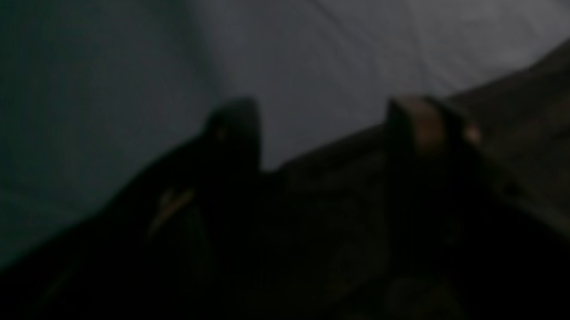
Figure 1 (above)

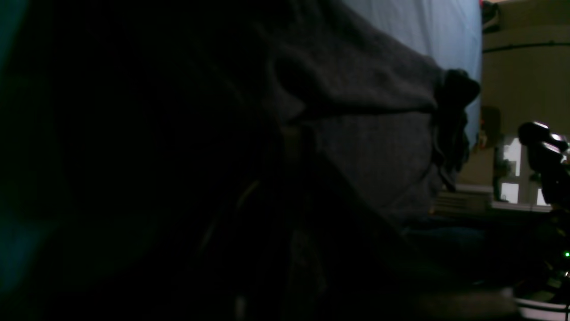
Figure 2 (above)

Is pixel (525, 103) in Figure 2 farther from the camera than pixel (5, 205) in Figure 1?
Yes.
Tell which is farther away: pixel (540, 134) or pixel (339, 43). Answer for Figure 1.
Pixel (540, 134).
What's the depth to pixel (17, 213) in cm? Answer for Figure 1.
16.3 centimeters.
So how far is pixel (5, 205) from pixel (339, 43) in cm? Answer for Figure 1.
16.4 centimeters.
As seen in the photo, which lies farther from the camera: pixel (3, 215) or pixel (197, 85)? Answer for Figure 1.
Pixel (197, 85).
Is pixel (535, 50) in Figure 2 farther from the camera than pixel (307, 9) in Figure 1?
Yes.
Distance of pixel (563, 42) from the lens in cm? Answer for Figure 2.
105.6 centimeters.
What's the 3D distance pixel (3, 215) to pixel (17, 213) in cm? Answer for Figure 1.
0.4 centimeters.
